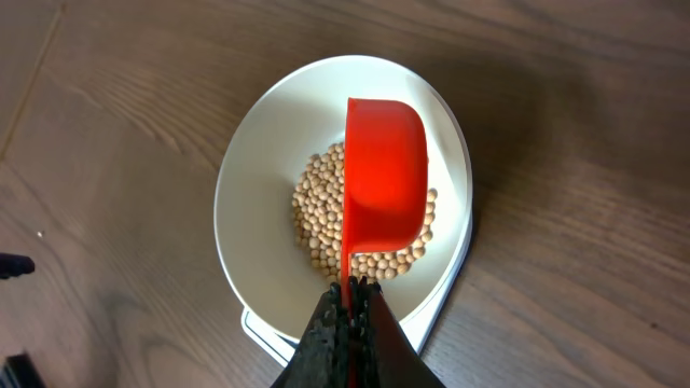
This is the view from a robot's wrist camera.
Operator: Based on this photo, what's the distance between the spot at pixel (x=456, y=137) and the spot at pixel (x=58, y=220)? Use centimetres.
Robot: My estimate is 62.9 cm.
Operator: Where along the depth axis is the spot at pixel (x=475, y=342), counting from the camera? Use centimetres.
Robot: Its depth is about 24.2 cm.
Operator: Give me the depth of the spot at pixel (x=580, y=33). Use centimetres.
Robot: 24.5 cm, roughly.
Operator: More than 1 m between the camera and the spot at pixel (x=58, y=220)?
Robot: no
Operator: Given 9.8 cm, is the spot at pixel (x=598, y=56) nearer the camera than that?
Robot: no
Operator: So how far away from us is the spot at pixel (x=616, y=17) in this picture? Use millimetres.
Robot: The spot at pixel (x=616, y=17) sits about 236 mm away.
